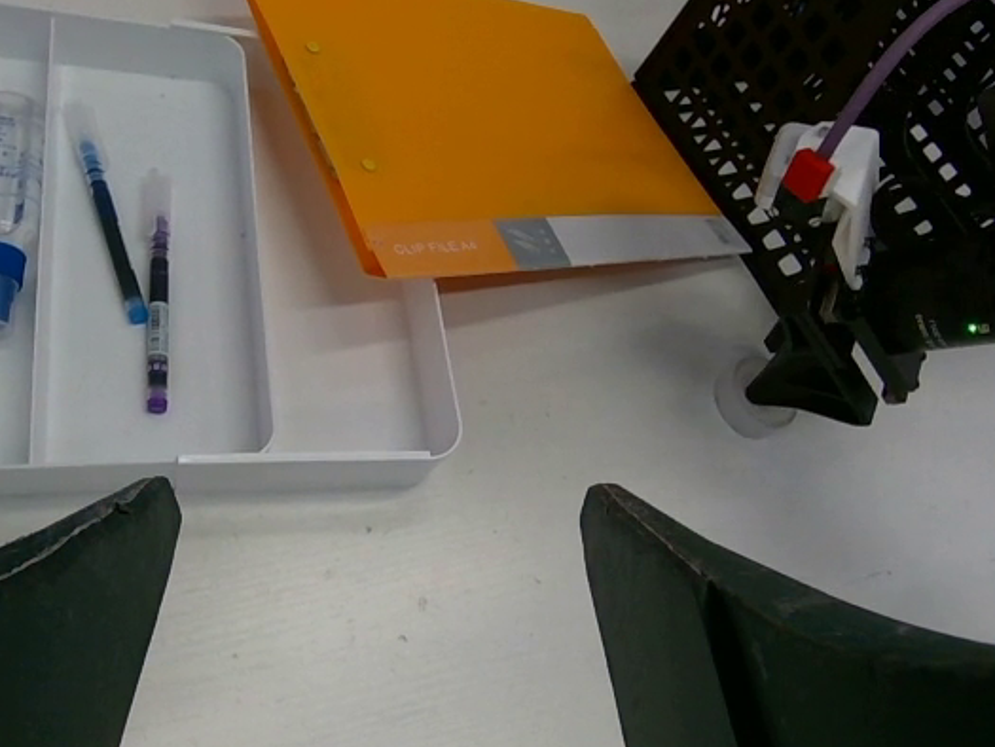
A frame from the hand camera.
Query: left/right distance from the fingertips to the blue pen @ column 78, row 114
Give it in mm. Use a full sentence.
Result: I need to move sideways to line up with the blue pen @ column 78, row 114, and the move is 179 mm left.
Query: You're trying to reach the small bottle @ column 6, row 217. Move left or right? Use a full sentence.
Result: Measured against the claw, the small bottle @ column 6, row 217 lies left.
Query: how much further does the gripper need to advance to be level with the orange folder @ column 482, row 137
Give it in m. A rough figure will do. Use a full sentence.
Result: Only counting the approach direction, the orange folder @ column 482, row 137 is forward of the fingertip plane by 0.34 m.
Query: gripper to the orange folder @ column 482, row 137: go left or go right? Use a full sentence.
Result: The lateral correction needed for the orange folder @ column 482, row 137 is to the right.
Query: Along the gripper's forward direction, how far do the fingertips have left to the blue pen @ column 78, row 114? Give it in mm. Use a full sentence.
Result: In the gripper's forward direction, the gap from the tips to the blue pen @ column 78, row 114 measures 309 mm.
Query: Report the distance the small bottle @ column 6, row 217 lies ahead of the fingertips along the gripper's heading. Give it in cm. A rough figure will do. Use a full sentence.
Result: Along the gripper's pointing direction, the small bottle @ column 6, row 217 lies ahead of the fingertips by 21 cm.
